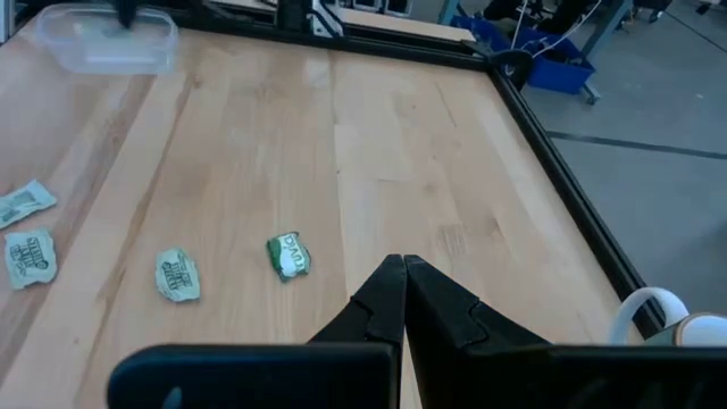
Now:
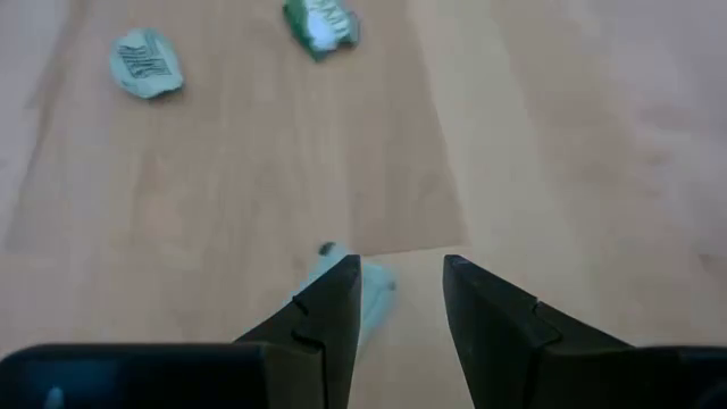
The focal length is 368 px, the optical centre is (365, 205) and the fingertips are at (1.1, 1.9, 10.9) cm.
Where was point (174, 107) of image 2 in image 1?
[192, 309]
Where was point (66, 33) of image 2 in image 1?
[127, 246]
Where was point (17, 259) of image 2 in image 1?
out of view
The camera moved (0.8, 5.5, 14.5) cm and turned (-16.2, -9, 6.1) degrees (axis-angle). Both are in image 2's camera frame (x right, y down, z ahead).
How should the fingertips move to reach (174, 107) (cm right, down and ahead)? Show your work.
Same point in image 1: (192, 309)
Lens distortion: small
Corrected for the turn = (192, 309) rotated by (16.2, 9, -6.1) degrees = (269, 213)
Parallax in y = 213 − 107 = 106 px
Pixels from centre = 213 − 205 = 8 px
Depth = (focal length × move down − pixels from centre × move ahead) / parallax = (368 × 5.5 − 8 × 14.5) / 106 = (2024 − 116) / 106 = 1908 / 106 = 18.0 cm
Right of the camera = (x − centre x) × depth / focal length = (174 − 365) × 18.0 / 368 = -9.3 cm
Down from the camera = (y − centre y) × depth / focal length = (107 − 205) × 18.0 / 368 = -4.8 cm
From the fingertips = (right, down, depth) − fingertips = (-9.3, -4.8, 18.0) − (1.1, 1.9, 10.9) = (-10.4, -6.7, 7.1) cm
Between the fingers? no
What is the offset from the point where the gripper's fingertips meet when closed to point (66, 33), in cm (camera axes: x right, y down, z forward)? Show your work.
Same point in image 1: (127, 246)
Lens distortion: small
Corrected for the turn = (127, 246) rotated by (16.2, 9, -6.1) degrees = (202, 162)
Parallax in x = 202 − 66 = 136 px
Pixels from centre = 202 − 365 = -163 px
Depth = (focal length × move right − pixels from centre × move ahead) / parallax = (368 × 0.8 − (-163) × 14.5) / 136 = (294.4 − (-2363.5)) / 136 = 2657.9 / 136 = 19.5 cm
Right of the camera ≈ -16.1 cm
Down from the camera ≈ -9.3 cm
From the fingertips = (right, down, depth) − fingertips = (-16.1, -9.3, 19.5) − (1.1, 1.9, 10.9) = (-17.2, -11.2, 8.6) cm
Between the fingers? no
